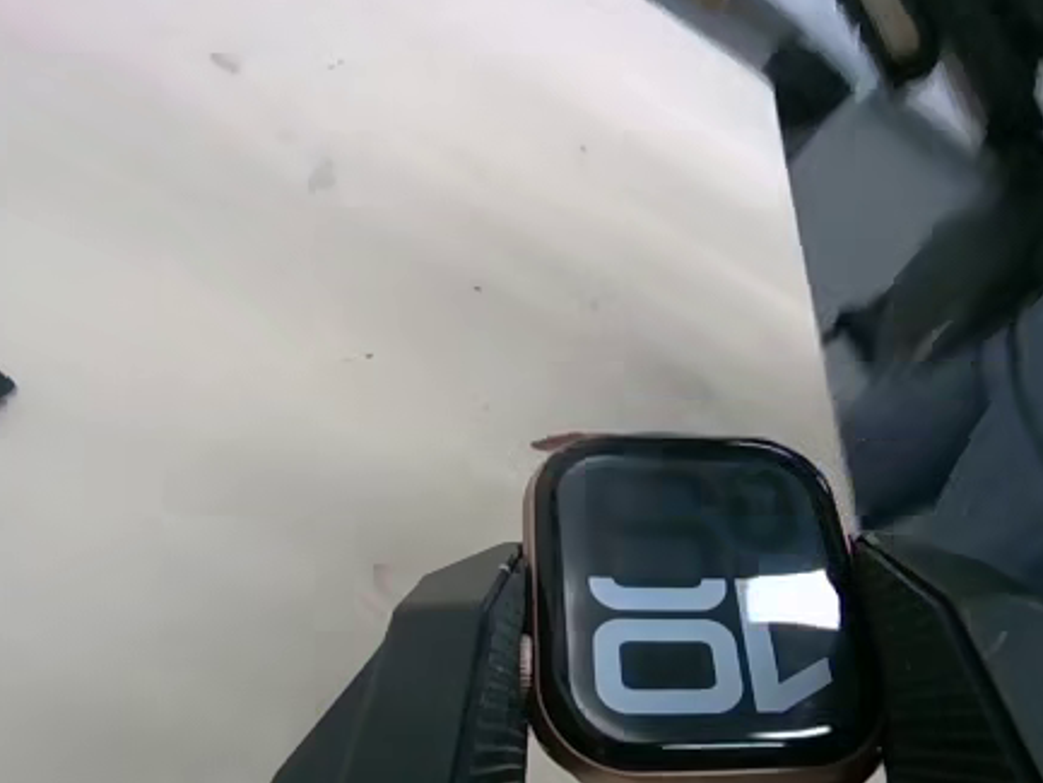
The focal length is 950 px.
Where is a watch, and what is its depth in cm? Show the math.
Pixel: (702, 675)
Edges: (546, 747), (878, 742)
Size in the image = √((878 − 546)² + (747 − 742)²) = 332 px
True size ≈ 3.1 cm
Depth = focal length × true size / size in the image = 950 × 3.1 / 332 = 8.9 cm
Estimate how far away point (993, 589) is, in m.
0.08
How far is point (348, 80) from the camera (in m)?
0.32
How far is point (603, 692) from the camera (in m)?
0.09
